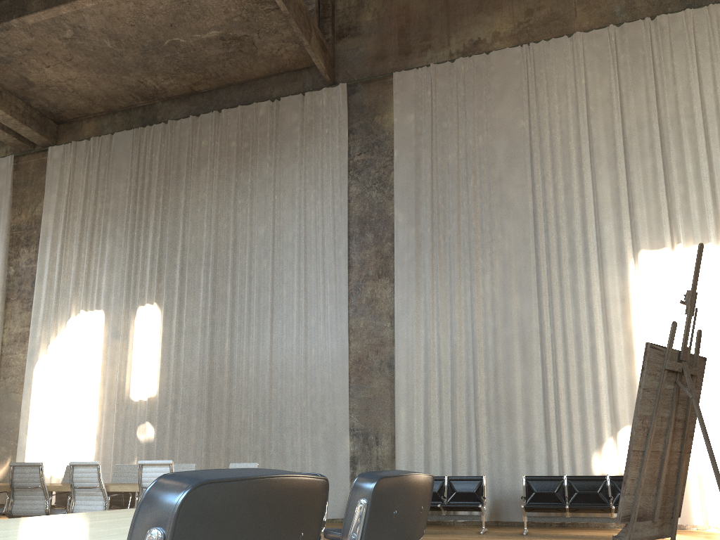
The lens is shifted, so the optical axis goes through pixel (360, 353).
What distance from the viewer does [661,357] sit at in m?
3.27

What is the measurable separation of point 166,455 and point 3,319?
5889 millimetres

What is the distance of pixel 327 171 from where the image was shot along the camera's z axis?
12348 mm

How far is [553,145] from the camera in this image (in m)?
11.0

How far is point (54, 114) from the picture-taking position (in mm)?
14824

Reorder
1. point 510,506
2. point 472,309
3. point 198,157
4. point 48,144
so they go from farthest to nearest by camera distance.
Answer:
point 48,144, point 198,157, point 472,309, point 510,506

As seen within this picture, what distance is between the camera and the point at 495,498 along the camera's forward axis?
10215 millimetres

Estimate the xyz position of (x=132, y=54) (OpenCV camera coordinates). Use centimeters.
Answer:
(-468, -615, 1270)

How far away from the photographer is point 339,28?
1308 centimetres

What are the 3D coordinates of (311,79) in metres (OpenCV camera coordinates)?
(-1.03, -5.79, 13.07)

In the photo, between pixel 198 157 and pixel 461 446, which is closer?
pixel 461 446

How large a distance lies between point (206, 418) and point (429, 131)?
23.0ft

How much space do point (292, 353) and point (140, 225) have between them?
4865 millimetres

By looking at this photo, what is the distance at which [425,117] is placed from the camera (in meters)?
11.9

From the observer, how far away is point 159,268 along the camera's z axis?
1323 cm

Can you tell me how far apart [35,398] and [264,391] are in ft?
18.4

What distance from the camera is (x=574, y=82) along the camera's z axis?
11051 mm

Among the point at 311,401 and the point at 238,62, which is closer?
the point at 311,401

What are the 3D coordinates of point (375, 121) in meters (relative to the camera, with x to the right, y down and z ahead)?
(0.30, -4.65, 12.40)

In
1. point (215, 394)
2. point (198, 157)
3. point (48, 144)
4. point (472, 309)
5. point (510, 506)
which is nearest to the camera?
point (510, 506)

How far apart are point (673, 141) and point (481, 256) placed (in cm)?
365

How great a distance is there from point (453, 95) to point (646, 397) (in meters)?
9.94
